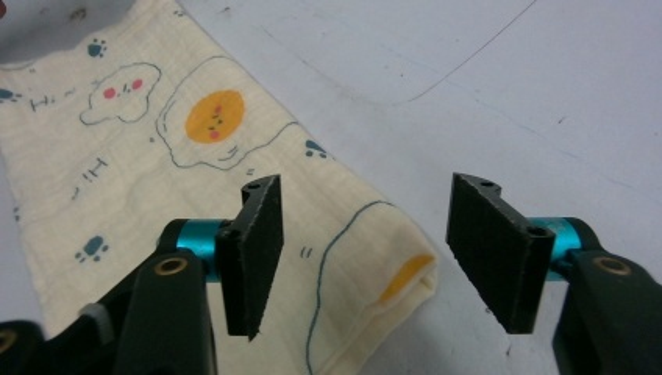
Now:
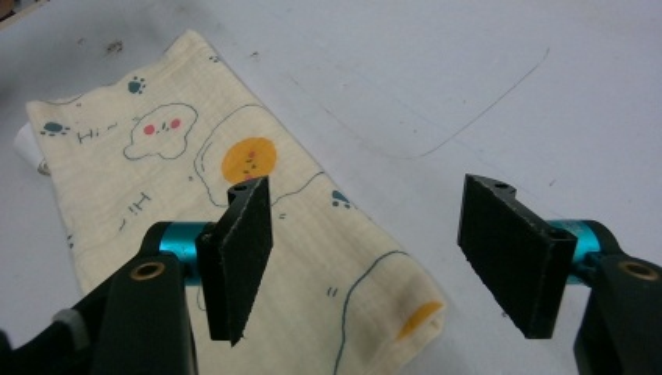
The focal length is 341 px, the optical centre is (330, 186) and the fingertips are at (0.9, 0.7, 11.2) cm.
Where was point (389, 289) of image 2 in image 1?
[371, 245]
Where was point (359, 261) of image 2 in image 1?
[337, 216]
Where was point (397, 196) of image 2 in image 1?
[381, 143]
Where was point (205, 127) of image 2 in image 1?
[168, 85]
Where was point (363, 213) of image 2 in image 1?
[341, 163]
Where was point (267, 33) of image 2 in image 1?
out of view
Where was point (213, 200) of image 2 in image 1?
[175, 161]
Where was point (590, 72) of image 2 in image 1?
out of view
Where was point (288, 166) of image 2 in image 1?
[256, 117]
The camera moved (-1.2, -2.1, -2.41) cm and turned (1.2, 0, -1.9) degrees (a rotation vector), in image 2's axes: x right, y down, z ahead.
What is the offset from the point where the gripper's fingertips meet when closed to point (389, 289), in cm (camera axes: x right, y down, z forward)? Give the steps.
In image 1: (371, 245)
Lens distortion: small
With the camera's turn undone = (371, 245) rotated by (-1.2, 0, 1.9) degrees = (369, 254)
Disparity in y = 254 - 289 = -35 px
Pixels from centre = 254 - 186 = 68 px
Depth = (focal length × move down - pixels from centre × move ahead) / disparity = (341 × (-2.1) - 68 × (-2.41)) / (-35) = (-716.1 - (-163.88)) / (-35) = -552.22 / (-35) = 15.8 cm
Right of the camera = (x - centre x) × depth / focal length = (389 - 330) × 15.8 / 341 = 2.7 cm
Down from the camera = (y - centre y) × depth / focal length = (289 - 186) × 15.8 / 341 = 4.8 cm
From the fingertips = (right, down, depth) - fingertips = (2.7, 4.8, 15.8) - (0.9, 0.7, 11.2) = (1.8, 4.1, 4.6) cm
Is that point where the fingertips would close? no
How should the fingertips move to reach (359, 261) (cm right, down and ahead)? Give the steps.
In image 1: (337, 216)
Lens distortion: small
With the camera's turn undone = (337, 216) rotated by (-1.2, 0, 1.9) degrees = (336, 223)
Disparity in y = 223 - 261 = -38 px
Pixels from centre = 223 - 186 = 37 px
Depth = (focal length × move down - pixels from centre × move ahead) / disparity = (341 × (-2.1) - 37 × (-2.41)) / (-38) = (-716.1 - (-89.17)) / (-38) = -626.93 / (-38) = 16.5 cm
Right of the camera = (x - centre x) × depth / focal length = (359 - 330) × 16.5 / 341 = 1.4 cm
Down from the camera = (y - centre y) × depth / focal length = (261 - 186) × 16.5 / 341 = 3.6 cm
From the fingertips = (right, down, depth) - fingertips = (1.4, 3.6, 16.5) - (0.9, 0.7, 11.2) = (0.5, 2.9, 5.3) cm
Is that point where the fingertips would close? no
